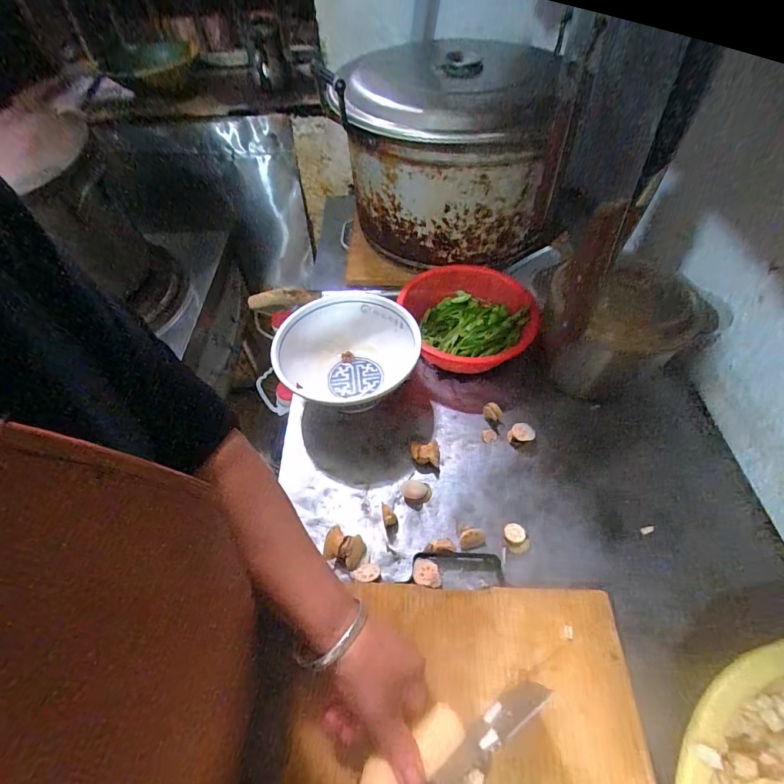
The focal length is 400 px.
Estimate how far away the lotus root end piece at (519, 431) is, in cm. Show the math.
Edges: (506, 434), (535, 434)
Real span: about 3.9 cm
Span in the image = 535 - 506 = 29 px
Distance = focal length * real span / span in the image = 400 * 3.9 / 29 = 53.8 cm
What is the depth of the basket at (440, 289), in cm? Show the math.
Edges: (397, 303), (536, 303)
Real span: about 21.6 cm
Span in the image = 536 - 397 = 139 px
Distance = focal length * real span / span in the image = 400 * 21.6 / 139 = 62.2 cm
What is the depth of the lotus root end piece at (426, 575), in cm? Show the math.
Edges: (426, 558), (426, 587)
Real span: about 3.1 cm
Span in the image = 587 - 558 = 29 px
Distance = focal length * real span / span in the image = 400 * 3.1 / 29 = 42.8 cm
